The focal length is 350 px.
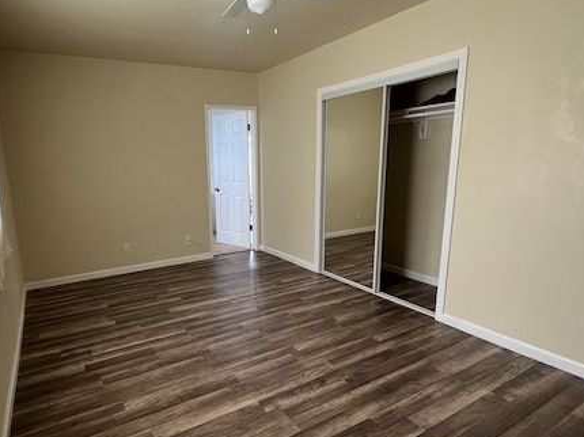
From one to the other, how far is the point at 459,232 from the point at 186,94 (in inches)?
135

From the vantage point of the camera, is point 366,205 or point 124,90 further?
point 366,205

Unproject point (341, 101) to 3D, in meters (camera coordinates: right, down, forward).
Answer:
(0.53, -1.38, 4.31)

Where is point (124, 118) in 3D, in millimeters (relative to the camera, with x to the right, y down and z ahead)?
(-2024, -1191, 3906)

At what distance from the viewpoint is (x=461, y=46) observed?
111 inches

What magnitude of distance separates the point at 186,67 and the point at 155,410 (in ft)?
12.8

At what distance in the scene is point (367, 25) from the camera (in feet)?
11.1

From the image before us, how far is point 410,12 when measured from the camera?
308 cm

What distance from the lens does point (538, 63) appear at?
2490 millimetres

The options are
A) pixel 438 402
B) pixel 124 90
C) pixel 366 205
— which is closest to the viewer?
pixel 438 402

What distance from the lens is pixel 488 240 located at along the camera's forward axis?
2.83 m

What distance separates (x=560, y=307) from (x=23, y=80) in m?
4.97

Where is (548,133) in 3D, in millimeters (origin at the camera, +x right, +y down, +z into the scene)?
(1548, -522, 2495)

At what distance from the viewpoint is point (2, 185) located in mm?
2679

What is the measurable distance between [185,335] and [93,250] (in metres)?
2.04

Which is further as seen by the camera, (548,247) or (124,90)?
(124,90)

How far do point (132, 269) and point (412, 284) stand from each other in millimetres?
3362

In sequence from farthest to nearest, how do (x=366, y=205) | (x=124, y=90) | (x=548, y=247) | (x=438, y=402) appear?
(x=366, y=205) > (x=124, y=90) > (x=548, y=247) > (x=438, y=402)

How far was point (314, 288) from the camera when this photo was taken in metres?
3.84

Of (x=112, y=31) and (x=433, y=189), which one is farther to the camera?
(x=433, y=189)

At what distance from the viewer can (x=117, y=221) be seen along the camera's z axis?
13.2 ft

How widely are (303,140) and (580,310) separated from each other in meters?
2.89

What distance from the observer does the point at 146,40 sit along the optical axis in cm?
320
